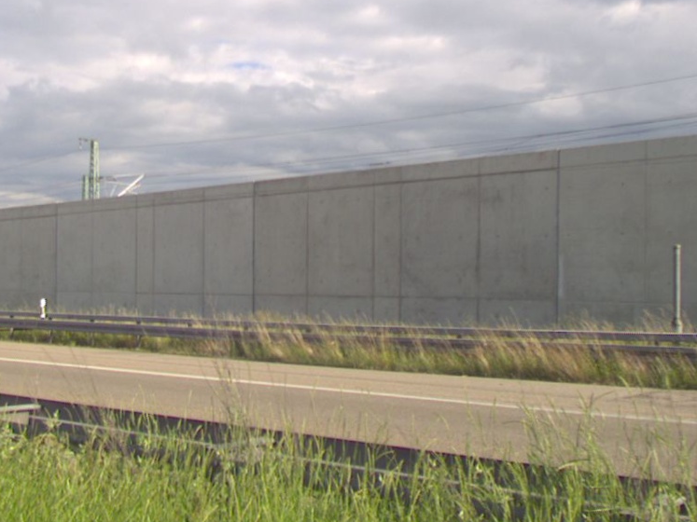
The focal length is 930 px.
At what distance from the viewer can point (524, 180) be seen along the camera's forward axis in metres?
25.8

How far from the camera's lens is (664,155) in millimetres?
24050

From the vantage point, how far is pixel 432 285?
27.1 meters

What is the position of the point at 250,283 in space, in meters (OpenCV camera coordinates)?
(-3.27, 0.74, 30.59)

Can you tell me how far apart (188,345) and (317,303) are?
5.67 m

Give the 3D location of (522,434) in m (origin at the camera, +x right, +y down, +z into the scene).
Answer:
(1.81, 1.82, 10.46)

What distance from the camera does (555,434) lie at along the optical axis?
10630 millimetres

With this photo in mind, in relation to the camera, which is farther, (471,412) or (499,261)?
(499,261)

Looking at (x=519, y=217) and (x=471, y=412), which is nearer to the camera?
(x=471, y=412)

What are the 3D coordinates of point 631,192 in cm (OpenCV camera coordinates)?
(680, -164, 2443)

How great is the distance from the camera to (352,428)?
10.6 metres

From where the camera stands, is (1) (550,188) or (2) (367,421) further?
(1) (550,188)

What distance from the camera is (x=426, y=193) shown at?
89.8 feet

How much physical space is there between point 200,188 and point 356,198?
6.29m

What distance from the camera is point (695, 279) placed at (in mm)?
23577

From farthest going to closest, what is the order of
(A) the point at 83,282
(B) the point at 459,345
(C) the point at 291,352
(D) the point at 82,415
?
(A) the point at 83,282
(C) the point at 291,352
(B) the point at 459,345
(D) the point at 82,415

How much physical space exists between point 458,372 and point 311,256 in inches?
413

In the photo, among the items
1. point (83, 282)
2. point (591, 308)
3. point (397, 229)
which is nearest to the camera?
point (591, 308)

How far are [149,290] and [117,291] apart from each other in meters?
1.73

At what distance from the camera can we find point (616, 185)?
80.9ft

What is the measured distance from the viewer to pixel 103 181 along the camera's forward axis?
64.7 meters

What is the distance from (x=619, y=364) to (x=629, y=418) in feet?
20.4

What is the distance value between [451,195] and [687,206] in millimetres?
6042
